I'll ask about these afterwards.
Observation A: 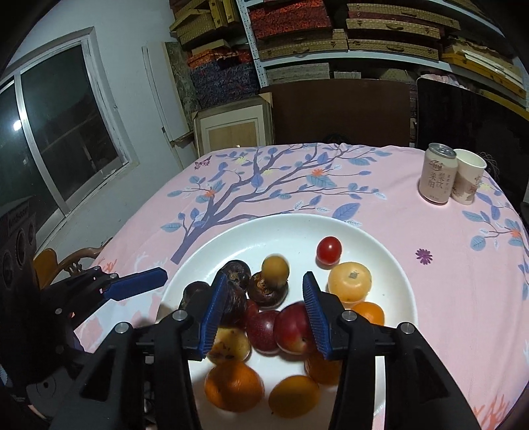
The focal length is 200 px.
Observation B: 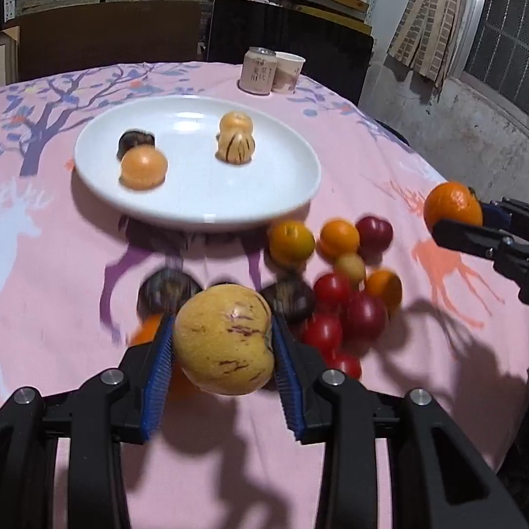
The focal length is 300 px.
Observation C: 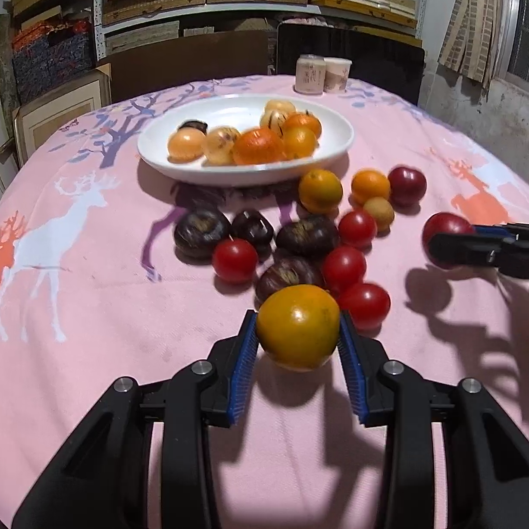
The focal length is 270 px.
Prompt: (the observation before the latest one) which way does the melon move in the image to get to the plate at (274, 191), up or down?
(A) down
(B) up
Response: B

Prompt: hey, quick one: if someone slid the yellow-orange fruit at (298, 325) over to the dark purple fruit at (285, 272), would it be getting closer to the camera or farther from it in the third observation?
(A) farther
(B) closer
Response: A

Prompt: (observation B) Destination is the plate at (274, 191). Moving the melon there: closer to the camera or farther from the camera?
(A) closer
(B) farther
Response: B

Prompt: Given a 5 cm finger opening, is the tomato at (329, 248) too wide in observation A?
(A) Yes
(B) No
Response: B

